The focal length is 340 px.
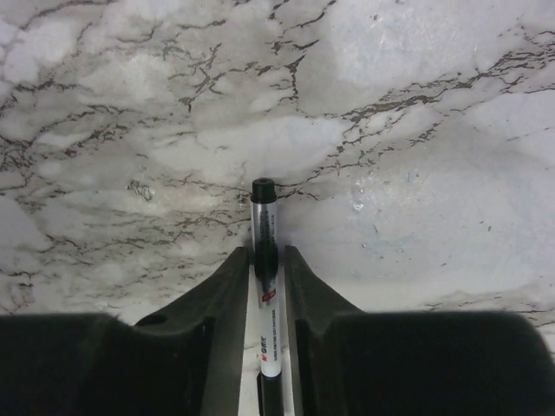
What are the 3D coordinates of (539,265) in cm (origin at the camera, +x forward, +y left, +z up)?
(14.8, -11.4, -2.5)

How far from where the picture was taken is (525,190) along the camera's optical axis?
135 mm

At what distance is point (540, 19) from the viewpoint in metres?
0.113

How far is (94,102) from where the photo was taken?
0.130 m

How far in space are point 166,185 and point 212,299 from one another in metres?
0.070

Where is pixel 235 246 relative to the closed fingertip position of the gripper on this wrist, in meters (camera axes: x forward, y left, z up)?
(0.002, 0.014, 0.003)

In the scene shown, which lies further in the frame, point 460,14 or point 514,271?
point 514,271

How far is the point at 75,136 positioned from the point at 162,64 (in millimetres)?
47

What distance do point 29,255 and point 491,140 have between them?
0.206 metres

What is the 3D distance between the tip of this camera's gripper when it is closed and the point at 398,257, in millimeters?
58

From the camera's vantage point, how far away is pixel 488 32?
0.115 meters

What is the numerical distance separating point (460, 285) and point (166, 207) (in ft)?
0.445

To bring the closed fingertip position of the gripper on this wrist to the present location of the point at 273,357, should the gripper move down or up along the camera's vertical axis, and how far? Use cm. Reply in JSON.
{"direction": "down", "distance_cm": 5.1}

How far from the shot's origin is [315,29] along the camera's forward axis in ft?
0.384

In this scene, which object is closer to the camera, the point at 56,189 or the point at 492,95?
the point at 492,95

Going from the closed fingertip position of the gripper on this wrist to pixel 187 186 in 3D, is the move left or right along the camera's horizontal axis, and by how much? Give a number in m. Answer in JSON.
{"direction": "left", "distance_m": 0.032}

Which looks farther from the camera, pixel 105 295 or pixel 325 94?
pixel 105 295

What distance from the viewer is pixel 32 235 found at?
6.08 inches

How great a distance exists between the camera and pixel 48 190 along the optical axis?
0.476 feet

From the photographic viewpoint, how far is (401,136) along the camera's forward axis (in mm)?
130

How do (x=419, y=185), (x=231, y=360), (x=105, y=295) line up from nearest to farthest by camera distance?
1. (x=231, y=360)
2. (x=419, y=185)
3. (x=105, y=295)

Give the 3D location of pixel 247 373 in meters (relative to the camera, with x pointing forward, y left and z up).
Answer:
(0.181, 0.017, -0.088)

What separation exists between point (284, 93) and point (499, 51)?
76 mm

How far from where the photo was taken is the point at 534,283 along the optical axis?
15.2 cm

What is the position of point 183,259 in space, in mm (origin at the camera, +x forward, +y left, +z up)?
(155, 44, -23)

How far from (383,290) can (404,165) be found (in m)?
0.060

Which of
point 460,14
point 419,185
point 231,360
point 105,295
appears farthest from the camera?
point 105,295
